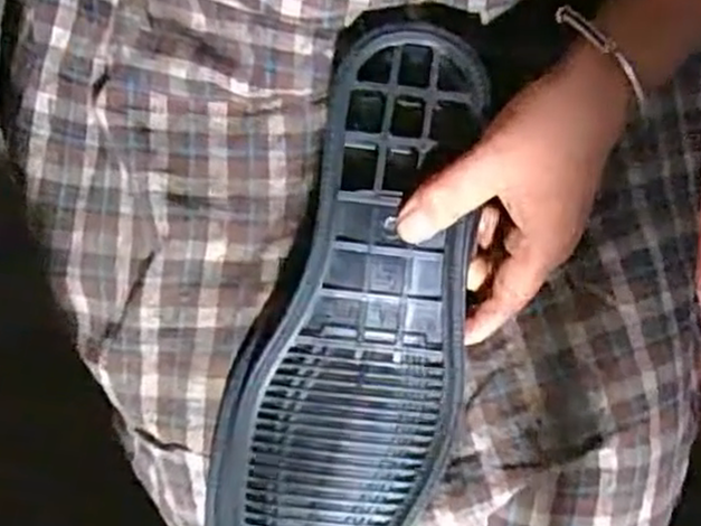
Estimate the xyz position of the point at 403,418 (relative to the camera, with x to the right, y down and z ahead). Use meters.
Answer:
(0.026, 0.076, 0.410)

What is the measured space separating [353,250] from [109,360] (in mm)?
152

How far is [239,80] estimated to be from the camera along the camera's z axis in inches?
17.29

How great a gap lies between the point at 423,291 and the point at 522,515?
0.416 ft

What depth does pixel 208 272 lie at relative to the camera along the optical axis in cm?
44.7

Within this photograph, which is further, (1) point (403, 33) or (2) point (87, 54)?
(2) point (87, 54)

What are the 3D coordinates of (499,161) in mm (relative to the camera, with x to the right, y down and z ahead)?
(67, -46, 371)

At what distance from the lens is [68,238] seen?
482 millimetres

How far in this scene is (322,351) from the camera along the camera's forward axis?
0.412 metres

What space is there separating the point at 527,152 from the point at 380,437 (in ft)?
0.508

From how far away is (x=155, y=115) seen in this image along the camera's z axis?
1.499 feet

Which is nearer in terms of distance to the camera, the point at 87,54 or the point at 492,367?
the point at 492,367

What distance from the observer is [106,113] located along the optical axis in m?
0.451

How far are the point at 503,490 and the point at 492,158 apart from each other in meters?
0.163

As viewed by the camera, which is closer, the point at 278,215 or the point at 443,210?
the point at 443,210

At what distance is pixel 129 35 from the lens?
45.1 cm

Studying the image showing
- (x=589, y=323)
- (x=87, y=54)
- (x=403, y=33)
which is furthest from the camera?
(x=87, y=54)

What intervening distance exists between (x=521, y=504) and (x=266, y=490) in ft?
0.417

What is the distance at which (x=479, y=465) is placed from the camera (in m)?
0.416

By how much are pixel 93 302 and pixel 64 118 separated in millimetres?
103

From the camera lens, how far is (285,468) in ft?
1.360

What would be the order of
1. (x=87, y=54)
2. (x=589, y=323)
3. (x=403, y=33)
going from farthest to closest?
(x=87, y=54)
(x=589, y=323)
(x=403, y=33)

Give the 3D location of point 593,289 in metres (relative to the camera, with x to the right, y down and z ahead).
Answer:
(0.126, 0.014, 0.426)
